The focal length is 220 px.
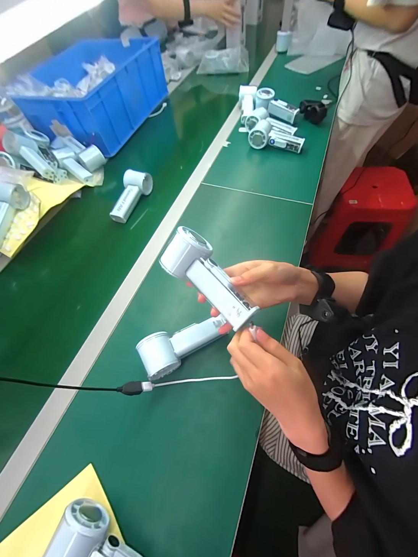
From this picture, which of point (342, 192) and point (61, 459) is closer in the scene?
point (61, 459)

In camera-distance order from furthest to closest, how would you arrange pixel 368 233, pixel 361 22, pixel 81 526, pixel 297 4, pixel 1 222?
pixel 368 233
pixel 297 4
pixel 361 22
pixel 1 222
pixel 81 526

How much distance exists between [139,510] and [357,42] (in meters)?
1.185

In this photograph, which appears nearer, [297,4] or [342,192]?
[342,192]

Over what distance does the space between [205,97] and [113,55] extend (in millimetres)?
451

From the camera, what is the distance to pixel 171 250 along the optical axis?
0.300 metres

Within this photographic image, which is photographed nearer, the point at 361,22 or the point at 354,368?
the point at 354,368

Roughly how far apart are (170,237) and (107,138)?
447 mm

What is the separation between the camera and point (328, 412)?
0.347 meters

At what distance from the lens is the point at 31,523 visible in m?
0.296

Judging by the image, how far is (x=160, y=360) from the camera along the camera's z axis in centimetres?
34.3

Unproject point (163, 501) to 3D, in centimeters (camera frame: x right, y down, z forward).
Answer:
(-6.2, 30.4, 30.6)

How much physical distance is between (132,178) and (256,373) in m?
0.569

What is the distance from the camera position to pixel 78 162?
2.271ft

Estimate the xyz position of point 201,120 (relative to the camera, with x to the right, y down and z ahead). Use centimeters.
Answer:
(-4.4, -92.8, 131.9)

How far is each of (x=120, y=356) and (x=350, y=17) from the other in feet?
3.319

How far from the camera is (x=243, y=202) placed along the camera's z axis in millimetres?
572

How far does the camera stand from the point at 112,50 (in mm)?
873

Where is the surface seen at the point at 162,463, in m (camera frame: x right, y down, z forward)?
(-0.068, 0.270, 0.327)

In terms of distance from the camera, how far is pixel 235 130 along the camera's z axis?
749mm

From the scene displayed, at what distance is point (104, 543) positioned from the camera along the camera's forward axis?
264 millimetres

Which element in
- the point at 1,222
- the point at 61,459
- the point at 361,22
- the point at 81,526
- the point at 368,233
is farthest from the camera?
the point at 368,233

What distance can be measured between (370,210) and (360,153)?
22.6cm
